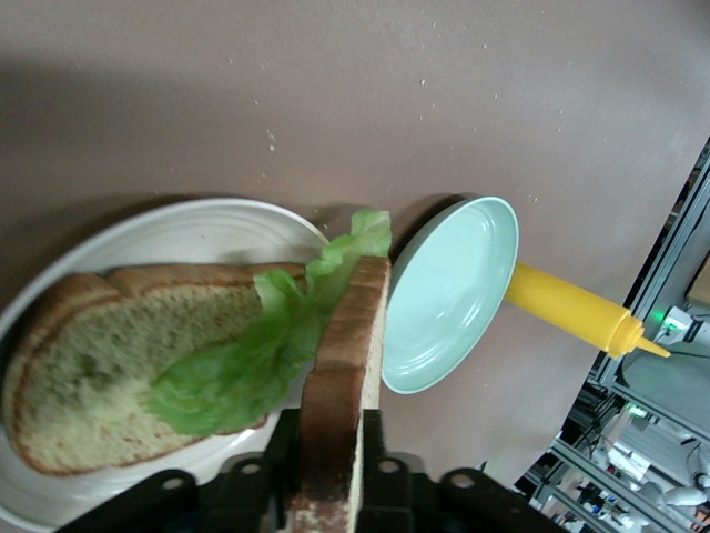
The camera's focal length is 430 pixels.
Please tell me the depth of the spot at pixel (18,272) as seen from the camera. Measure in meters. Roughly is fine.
0.18
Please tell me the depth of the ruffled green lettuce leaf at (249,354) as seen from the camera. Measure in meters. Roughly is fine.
0.23
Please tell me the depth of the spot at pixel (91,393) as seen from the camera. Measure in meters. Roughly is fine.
0.20
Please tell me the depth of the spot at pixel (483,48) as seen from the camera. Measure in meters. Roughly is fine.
0.32
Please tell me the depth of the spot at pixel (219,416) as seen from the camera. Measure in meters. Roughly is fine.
0.24
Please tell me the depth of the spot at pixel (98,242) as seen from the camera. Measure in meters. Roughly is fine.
0.17
